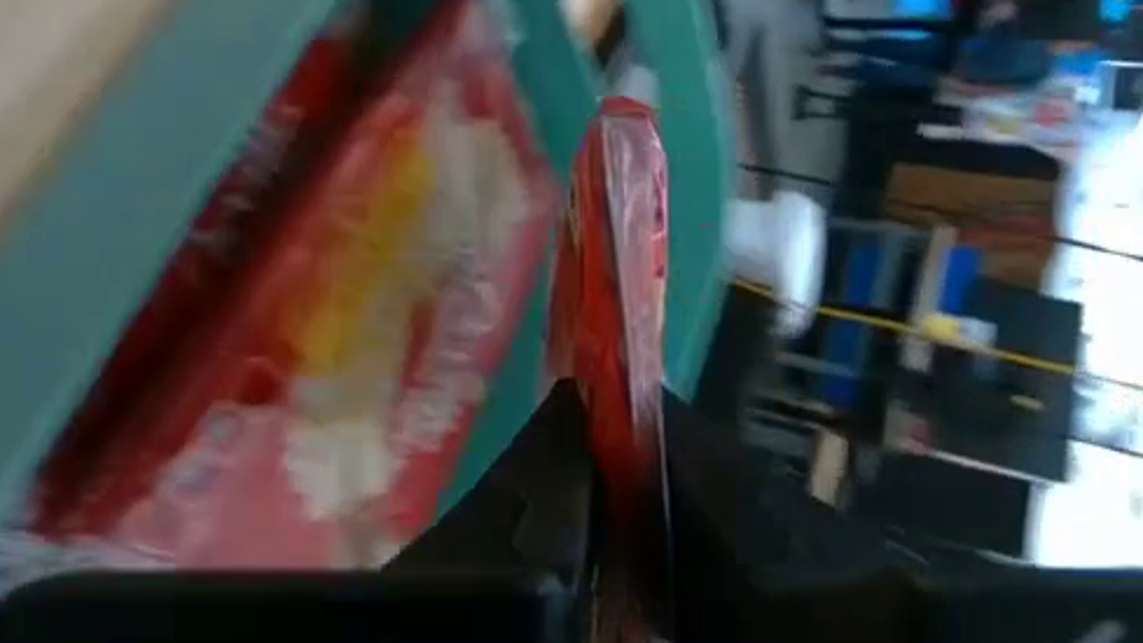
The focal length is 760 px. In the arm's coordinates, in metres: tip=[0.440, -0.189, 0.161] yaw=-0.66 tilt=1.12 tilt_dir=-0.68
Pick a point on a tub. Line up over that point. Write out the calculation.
Tub: pixel (153, 157)
Where the gripper would land: (14, 254)
Offset right in the picture ≈ 0.009 m
Offset up in the picture ≈ 0.024 m
Picture right, in the arm's axes = (cos(yaw), sin(yaw)) = (cos(-0.66), sin(-0.66)) = (0.790, -0.613)
Picture up, in the arm's axes = (-sin(yaw), cos(yaw)) = (0.613, 0.790)
Move = offset right · picture right + offset up · picture up = 0.009 · (0.790, -0.613) + 0.024 · (0.613, 0.790) = (0.022, 0.013) m
Goal = tip + move = (0.440, -0.189) + (0.022, 0.013) = (0.462, -0.176) m
Length of the move = √(0.022² + 0.013²) = 0.026 m
Already lined up (within 0.02 m)? 0.026 ≥ 0.02, so no
